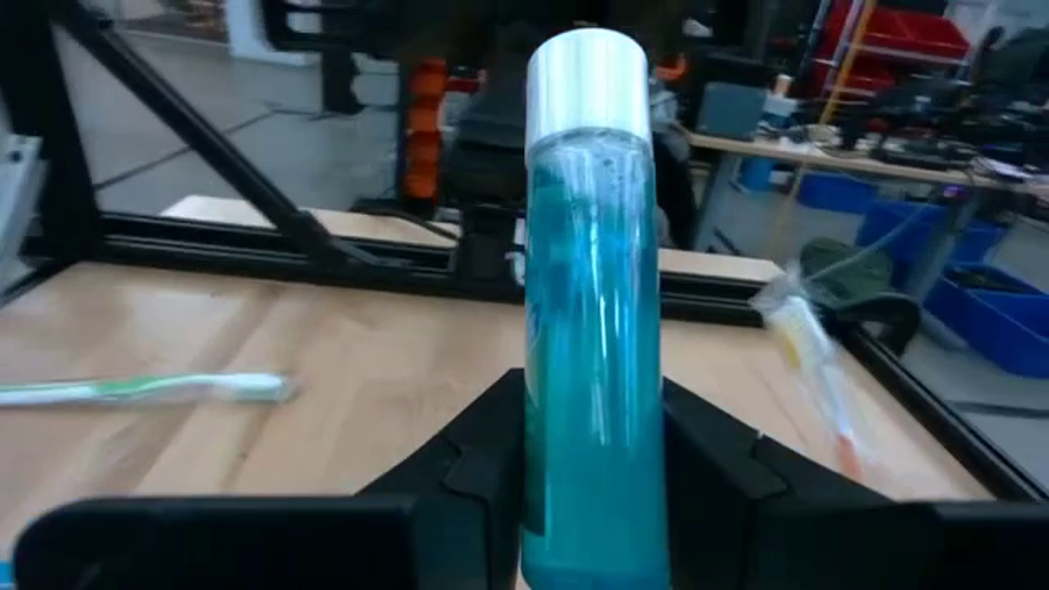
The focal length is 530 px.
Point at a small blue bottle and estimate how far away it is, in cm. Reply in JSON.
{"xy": [594, 312], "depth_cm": 7.8}
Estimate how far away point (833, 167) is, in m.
2.06
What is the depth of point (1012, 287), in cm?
260.5
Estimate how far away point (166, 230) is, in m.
0.50
